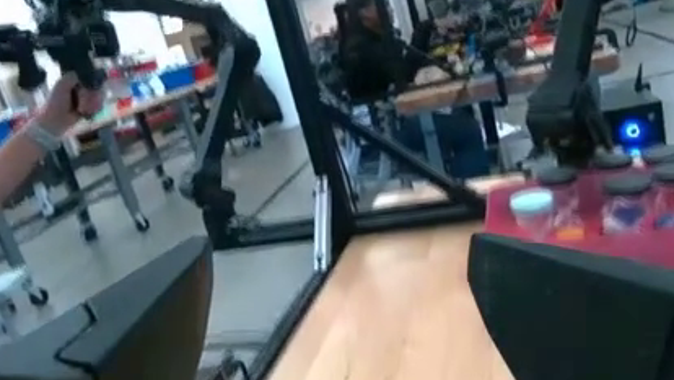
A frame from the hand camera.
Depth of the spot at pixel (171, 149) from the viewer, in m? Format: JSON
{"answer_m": 5.26}
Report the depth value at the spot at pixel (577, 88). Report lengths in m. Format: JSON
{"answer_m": 0.71}
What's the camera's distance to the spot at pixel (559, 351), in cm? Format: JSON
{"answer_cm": 8}
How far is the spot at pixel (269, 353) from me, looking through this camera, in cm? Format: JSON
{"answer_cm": 62}
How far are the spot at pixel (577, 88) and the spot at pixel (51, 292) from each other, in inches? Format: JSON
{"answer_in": 146}
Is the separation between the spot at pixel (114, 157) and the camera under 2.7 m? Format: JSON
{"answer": false}
